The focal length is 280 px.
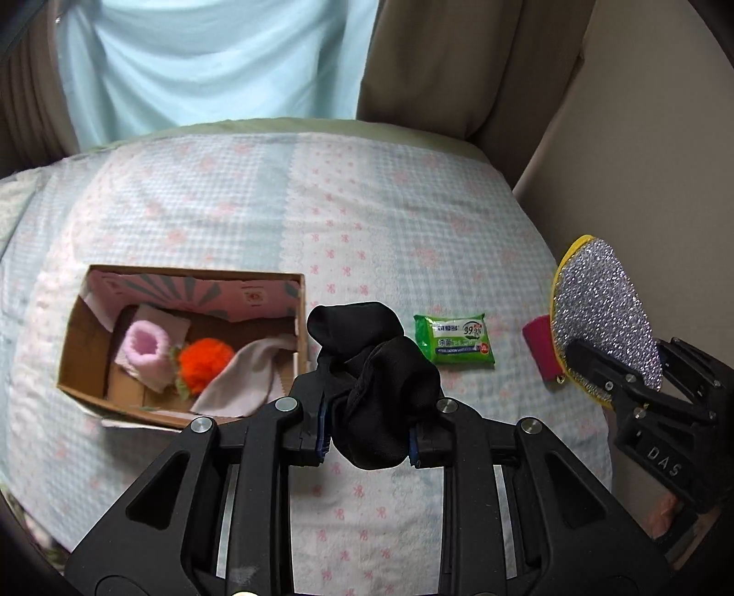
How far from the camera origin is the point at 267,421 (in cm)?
7.0

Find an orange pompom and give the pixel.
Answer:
[204,362]

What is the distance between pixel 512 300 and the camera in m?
0.439

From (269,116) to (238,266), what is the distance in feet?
2.425

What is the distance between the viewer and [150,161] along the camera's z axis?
1.643 feet

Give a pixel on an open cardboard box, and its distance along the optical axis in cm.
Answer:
[184,417], 21.3 cm

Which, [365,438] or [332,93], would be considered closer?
[365,438]

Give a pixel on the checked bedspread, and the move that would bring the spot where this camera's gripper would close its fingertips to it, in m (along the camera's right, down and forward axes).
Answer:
(367, 206), offset (0.000, -0.168, 0.367)

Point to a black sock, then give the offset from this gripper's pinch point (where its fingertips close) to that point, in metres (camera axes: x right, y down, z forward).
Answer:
(376, 367), offset (0.003, -0.009, -0.048)

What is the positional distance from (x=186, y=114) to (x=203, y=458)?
1142 millimetres

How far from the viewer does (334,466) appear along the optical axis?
0.273 meters

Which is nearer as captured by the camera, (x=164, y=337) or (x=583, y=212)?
(x=164, y=337)

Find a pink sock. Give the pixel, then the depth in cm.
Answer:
[145, 349], 26.2 cm

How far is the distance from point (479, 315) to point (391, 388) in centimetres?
37.4

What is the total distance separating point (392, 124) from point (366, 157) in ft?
0.861

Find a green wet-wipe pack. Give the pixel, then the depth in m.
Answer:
(454, 339), 0.358 m

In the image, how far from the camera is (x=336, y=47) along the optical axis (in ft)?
2.206

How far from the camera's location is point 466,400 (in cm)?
33.8

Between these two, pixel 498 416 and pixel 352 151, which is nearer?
pixel 498 416

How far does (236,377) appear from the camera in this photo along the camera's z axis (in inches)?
11.10

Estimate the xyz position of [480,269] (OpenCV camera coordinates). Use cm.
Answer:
(19.6, -2.0, 46.5)

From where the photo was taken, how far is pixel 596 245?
126 mm

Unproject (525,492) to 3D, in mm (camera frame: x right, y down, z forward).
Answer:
(39, 52, 47)
